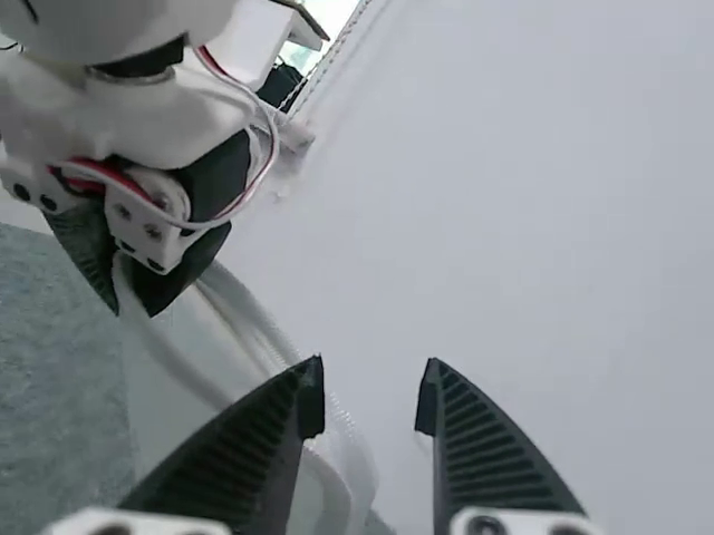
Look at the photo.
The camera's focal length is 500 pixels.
> What is the distance between the camera and the spread at pixel (369, 373)? [centimeters] Number only.
48.4
> Estimate the real-world distance between the spot at (527, 480) and the spread at pixel (369, 373). [centimeters] Number only.
40.6
> How far is the spot at (402, 291) from the spot at (686, 515)? [centimeters] Number only.
27.8
